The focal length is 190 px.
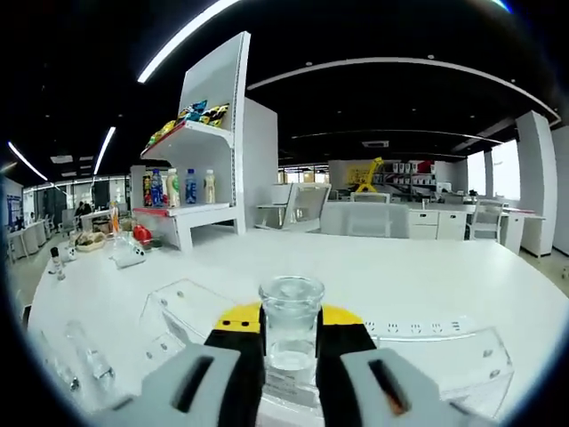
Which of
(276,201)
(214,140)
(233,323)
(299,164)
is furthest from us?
(299,164)

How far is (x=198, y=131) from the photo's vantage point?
698 millimetres

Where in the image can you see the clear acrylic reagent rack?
(462,349)

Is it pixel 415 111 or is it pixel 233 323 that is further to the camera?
pixel 415 111

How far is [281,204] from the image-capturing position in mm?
2633

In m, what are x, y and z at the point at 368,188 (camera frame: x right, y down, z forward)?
(0.966, -0.334, 2.231)

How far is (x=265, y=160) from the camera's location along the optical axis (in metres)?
3.199

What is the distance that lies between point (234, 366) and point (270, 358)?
58mm

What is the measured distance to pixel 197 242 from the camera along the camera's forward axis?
79.6 cm

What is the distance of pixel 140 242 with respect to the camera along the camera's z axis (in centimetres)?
57.7

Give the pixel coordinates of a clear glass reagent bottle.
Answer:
(290, 322)

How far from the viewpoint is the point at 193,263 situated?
0.543 m

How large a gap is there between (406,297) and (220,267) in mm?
513

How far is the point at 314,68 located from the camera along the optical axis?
204.3 centimetres

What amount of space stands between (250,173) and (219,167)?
1974 mm

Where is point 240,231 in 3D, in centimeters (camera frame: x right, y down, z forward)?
(-27.2, 9.1, 96.4)

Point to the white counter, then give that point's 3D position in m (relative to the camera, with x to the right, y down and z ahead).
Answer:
[382, 270], at (0.253, 0.158, 0.466)

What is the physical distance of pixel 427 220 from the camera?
1709mm

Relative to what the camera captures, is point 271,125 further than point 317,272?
Yes

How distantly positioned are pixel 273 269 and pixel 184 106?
1.396 m
